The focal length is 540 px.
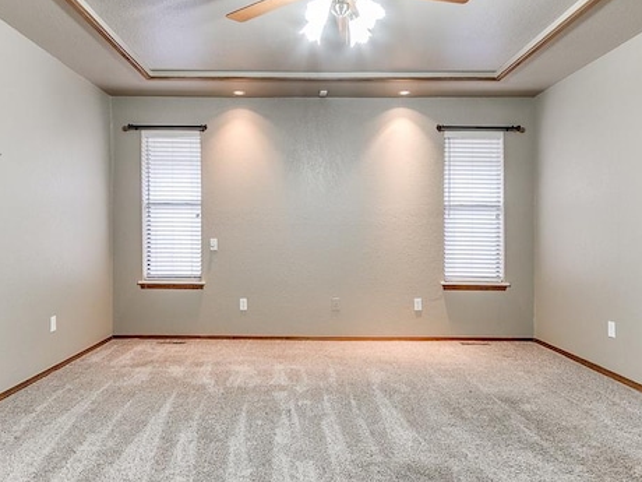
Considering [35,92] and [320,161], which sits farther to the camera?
[320,161]

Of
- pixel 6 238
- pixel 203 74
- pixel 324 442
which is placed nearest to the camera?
pixel 324 442

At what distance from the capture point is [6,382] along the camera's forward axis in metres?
3.73

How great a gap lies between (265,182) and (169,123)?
3.87ft

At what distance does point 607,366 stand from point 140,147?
4.77 meters

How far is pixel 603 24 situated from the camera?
3.53 m

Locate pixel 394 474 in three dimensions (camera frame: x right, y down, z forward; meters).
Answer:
(0.33, 1.04, 2.48)

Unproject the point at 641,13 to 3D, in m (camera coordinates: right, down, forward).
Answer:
(2.06, -1.46, 3.34)

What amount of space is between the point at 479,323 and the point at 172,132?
3.76 metres

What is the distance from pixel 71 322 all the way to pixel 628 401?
14.2ft

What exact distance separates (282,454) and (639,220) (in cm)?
294

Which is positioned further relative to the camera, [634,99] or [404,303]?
[404,303]

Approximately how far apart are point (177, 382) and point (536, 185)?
3.93 m

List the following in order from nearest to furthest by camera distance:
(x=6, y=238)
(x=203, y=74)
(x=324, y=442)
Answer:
(x=324, y=442) < (x=6, y=238) < (x=203, y=74)

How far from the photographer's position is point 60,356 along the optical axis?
4.51 metres

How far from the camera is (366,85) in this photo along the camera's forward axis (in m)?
5.08

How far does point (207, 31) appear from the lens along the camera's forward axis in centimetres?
381

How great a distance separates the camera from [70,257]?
4.68m

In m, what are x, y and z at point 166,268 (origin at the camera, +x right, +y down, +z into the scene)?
(-1.61, 0.28, 5.69)

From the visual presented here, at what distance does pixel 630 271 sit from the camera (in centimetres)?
394

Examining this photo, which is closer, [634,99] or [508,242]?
[634,99]

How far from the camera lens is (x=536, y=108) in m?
5.51

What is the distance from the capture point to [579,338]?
4.67 meters
